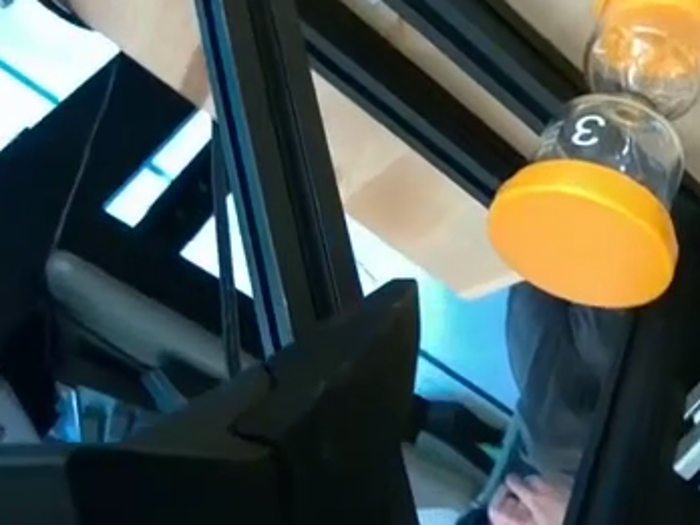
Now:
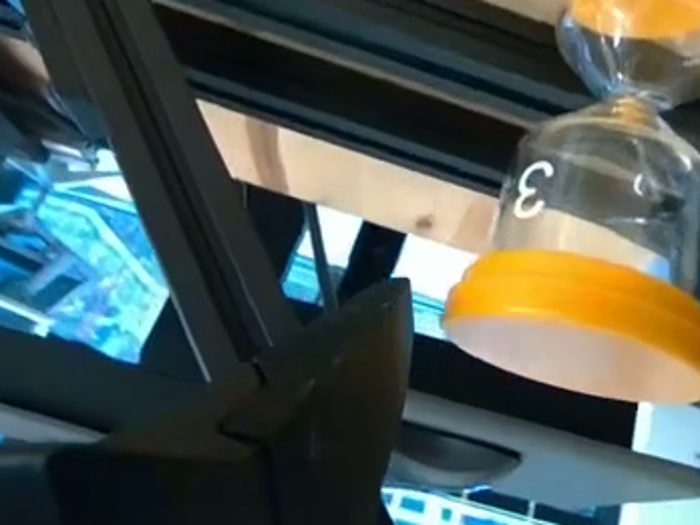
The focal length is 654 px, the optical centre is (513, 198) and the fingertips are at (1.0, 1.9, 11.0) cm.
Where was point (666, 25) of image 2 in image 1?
[669, 62]
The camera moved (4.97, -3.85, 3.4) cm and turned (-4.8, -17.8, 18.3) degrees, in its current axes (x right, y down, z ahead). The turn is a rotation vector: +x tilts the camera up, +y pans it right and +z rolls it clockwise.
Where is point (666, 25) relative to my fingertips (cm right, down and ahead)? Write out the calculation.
Same point in image 1: (669, 62)
Lens distortion: small
With the camera's turn undone = (669, 62) rotated by (4.8, 17.8, -18.3) degrees = (841, -101)
Disparity in x = 841 - 666 = 175 px
Pixels from centre = 841 - 513 = 328 px
Depth = (focal length × move right - pixels from centre × move ahead) / disparity = (654 × 4.97 - 328 × 3.4) / 175 = (3250.38 - 1115.2) / 175 = 2135.18 / 175 = 12.2 cm
Right of the camera = (x - centre x) × depth / focal length = (666 - 513) × 12.2 / 654 = 2.9 cm
Down from the camera = (y - centre y) × depth / focal length = (25 - 198) × 12.2 / 654 = -3.2 cm
From the fingertips = (right, down, depth) - fingertips = (2.9, -3.2, 12.2) - (1.0, 1.9, 11.0) = (1.9, -5.1, 1.2) cm
Between the fingers? no
